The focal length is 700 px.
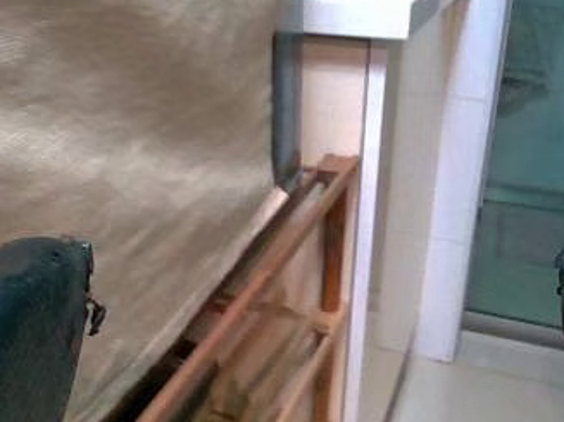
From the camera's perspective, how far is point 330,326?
0.763 metres

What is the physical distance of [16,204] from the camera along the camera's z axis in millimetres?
256

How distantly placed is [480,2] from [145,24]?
0.805 meters

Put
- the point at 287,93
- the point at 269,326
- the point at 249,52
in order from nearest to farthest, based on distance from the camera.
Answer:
the point at 249,52 < the point at 287,93 < the point at 269,326

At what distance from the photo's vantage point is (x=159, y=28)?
323 millimetres

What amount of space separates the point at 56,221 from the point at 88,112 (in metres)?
0.048

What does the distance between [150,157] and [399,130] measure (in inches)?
18.95

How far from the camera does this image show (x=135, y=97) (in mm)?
320

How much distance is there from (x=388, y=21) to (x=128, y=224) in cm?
40.6

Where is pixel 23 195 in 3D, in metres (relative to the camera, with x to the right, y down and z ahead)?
(-0.097, -0.006, 0.257)

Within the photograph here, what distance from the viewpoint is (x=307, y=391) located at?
77.8 centimetres

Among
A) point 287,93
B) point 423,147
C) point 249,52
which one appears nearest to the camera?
point 249,52

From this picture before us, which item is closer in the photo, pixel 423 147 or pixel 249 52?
pixel 249 52

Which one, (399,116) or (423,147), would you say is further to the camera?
(423,147)

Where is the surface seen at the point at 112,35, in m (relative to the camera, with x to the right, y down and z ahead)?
(-0.072, -0.075, 0.293)

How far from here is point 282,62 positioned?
1.708ft

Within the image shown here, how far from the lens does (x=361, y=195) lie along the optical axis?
2.405 feet

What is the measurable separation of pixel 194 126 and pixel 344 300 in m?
0.442

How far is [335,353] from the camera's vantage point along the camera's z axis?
800 mm

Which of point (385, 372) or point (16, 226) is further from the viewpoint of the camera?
point (385, 372)

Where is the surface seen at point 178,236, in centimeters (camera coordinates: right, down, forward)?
(-5.6, 1.4, 37.5)

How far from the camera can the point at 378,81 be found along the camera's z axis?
2.232 feet
